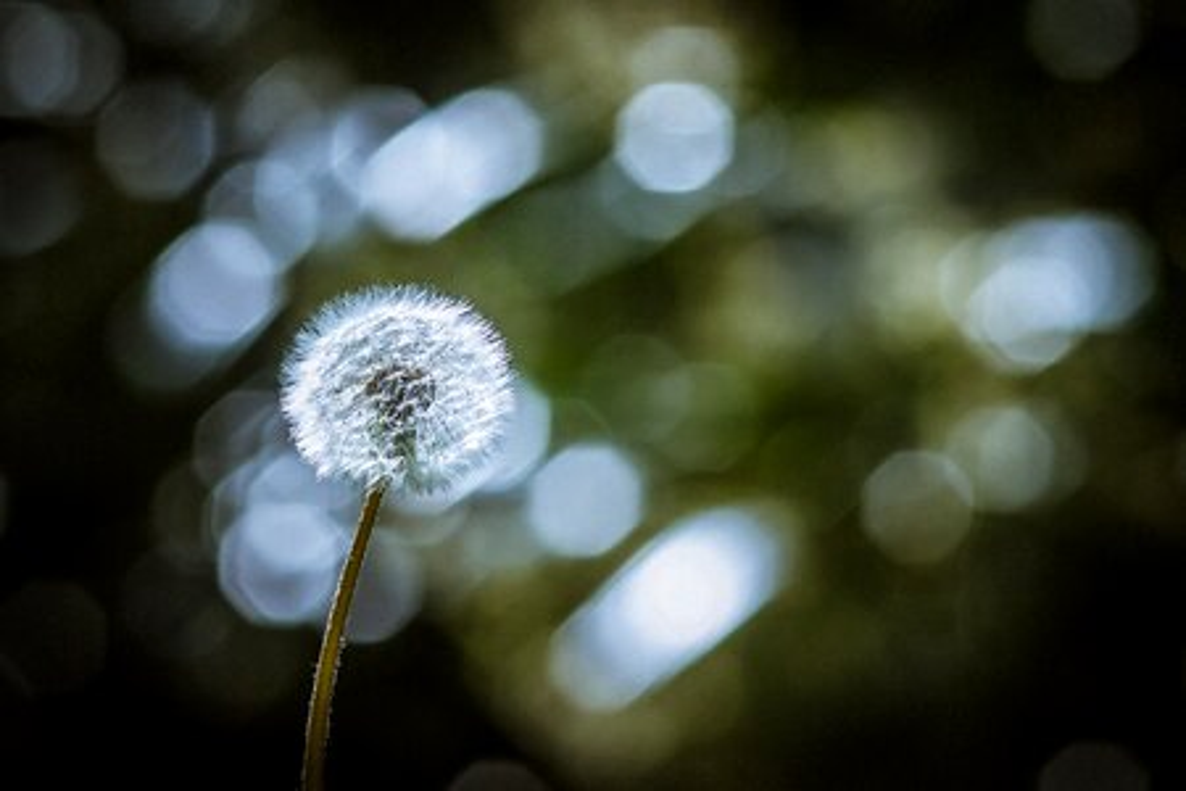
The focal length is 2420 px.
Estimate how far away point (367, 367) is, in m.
0.48
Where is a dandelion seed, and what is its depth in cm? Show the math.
Position in the image: (396, 388)
Edges: (283, 388), (509, 391)
Size in pixels = √((509 − 283)² + (391 − 388)²) = 226 px
Real size ≈ 4.5 cm
Distance from the camera = focal length × real size ÷ size in pixels = 2420 × 4.5 ÷ 226 = 48.2 cm
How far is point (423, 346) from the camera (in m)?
0.49
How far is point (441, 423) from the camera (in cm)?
47.4
